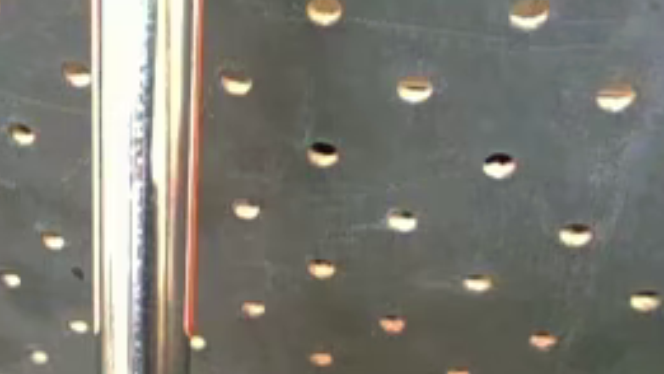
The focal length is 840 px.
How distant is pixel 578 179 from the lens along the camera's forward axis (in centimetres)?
13.9

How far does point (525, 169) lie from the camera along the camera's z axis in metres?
0.14

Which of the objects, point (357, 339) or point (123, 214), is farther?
point (357, 339)

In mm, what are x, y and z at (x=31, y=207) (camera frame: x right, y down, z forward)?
(-59, 4, 157)

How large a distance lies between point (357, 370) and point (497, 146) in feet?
0.21

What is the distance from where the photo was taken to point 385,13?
123mm

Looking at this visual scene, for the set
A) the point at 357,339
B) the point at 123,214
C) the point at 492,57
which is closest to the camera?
the point at 123,214

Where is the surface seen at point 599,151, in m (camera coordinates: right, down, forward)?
(0.038, -0.005, 0.135)

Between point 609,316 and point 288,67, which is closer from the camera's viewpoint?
point 288,67

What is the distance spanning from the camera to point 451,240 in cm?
15.0

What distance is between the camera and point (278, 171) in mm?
143

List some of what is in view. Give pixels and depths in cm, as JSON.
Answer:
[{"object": "hammer", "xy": [143, 153], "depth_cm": 7.3}, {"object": "pegboard", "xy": [601, 283], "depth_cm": 15.3}]

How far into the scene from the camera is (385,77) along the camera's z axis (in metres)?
0.13

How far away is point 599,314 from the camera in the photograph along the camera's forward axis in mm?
157

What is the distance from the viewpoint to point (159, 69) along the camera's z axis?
71 mm

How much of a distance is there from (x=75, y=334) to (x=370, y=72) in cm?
9.7

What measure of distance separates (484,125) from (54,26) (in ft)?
0.22

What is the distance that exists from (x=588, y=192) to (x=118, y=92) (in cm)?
8.9
